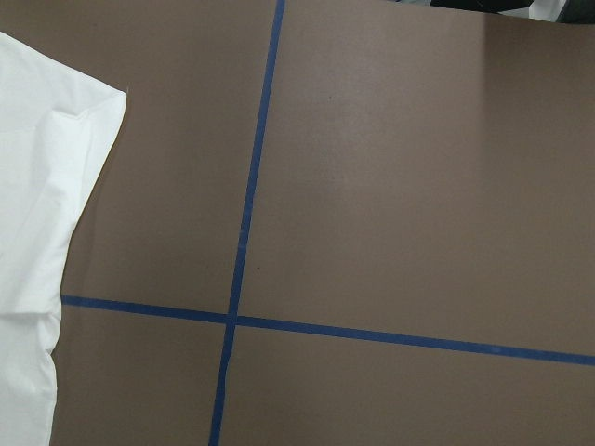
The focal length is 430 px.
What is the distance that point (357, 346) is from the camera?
44.8 cm

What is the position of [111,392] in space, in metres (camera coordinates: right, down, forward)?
(-0.189, 0.173, 0.433)

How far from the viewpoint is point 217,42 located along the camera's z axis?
512 mm

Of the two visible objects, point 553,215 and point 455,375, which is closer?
point 455,375

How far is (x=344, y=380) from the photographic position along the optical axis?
1.448ft

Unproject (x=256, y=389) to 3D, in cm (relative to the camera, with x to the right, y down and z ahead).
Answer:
(-4.3, 17.1, 43.7)

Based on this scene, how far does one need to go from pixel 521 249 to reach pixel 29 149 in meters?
0.558

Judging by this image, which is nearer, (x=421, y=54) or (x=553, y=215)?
(x=553, y=215)

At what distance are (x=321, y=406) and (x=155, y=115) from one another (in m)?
0.365

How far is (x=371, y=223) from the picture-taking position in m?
0.474

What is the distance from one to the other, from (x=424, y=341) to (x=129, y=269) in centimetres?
32.0

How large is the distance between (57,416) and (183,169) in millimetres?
282

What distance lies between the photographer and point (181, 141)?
48.7cm

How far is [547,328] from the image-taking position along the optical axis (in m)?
0.457

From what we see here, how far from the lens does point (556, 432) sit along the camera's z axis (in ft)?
1.434

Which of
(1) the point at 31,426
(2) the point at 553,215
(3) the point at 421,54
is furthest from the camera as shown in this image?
(3) the point at 421,54

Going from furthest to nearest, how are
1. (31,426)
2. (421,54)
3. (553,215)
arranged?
(421,54) → (553,215) → (31,426)

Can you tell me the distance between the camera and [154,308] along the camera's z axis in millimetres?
450

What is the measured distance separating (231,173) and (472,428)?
369 millimetres

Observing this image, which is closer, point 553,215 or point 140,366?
point 140,366

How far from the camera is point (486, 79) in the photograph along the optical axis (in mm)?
511

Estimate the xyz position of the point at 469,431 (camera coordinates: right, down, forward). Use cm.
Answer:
(17.4, 21.3, 43.5)

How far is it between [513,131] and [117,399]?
52.1 centimetres
